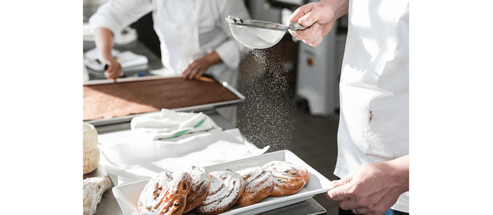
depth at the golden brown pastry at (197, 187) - 4 feet
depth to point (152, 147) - 5 feet
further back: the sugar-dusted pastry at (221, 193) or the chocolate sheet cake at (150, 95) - the chocolate sheet cake
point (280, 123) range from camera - 5 feet
